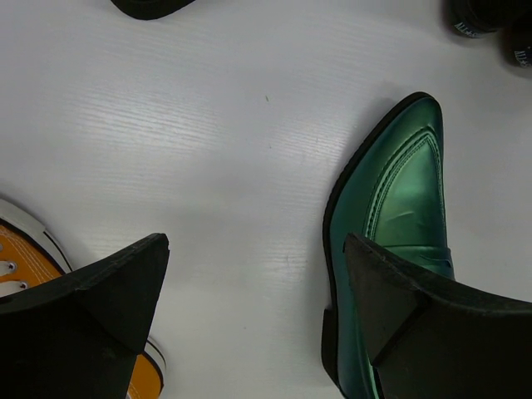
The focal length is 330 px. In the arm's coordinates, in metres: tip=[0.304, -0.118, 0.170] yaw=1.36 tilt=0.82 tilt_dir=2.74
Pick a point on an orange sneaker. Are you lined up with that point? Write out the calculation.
Orange sneaker: pixel (32, 257)
Where the gripper would land if it went straight down: (227, 206)
Gap right in the picture: about -0.151 m
Gap up in the picture: about -0.031 m
Picture right, in the arm's axes = (cos(yaw), sin(yaw)) = (cos(1.36), sin(1.36)) = (0.209, 0.978)
Picture up, in the arm's axes = (-sin(yaw), cos(yaw)) = (-0.978, 0.209)
Move = gap right * picture right + gap up * picture up = -0.151 * (0.209, 0.978) + (-0.031) * (-0.978, 0.209) = (-0.001, -0.154) m
New position = tip + move = (0.304, -0.118) + (-0.001, -0.154) = (0.303, -0.272) m
Length of the move = sqrt((-0.001)^2 + (-0.154)^2) = 0.154 m
Lined up (within 0.02 m)? 0.154 >= 0.02, so no
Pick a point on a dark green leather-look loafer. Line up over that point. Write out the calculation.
Dark green leather-look loafer: pixel (386, 197)
Where the gripper would land if it went straight down: (227, 206)
Gap right in the picture: about 0.134 m
Gap up in the picture: about 0.009 m
Picture right, in the arm's axes = (cos(yaw), sin(yaw)) = (cos(1.36), sin(1.36)) = (0.209, 0.978)
Picture up, in the arm's axes = (-sin(yaw), cos(yaw)) = (-0.978, 0.209)
Move = gap right * picture right + gap up * picture up = 0.134 * (0.209, 0.978) + 0.009 * (-0.978, 0.209) = (0.019, 0.133) m
New position = tip + move = (0.304, -0.118) + (0.019, 0.133) = (0.323, 0.015) m
Length of the move = sqrt(0.019^2 + 0.133^2) = 0.134 m
Lined up to begin with (within 0.02 m)? 0.134 >= 0.02, so no
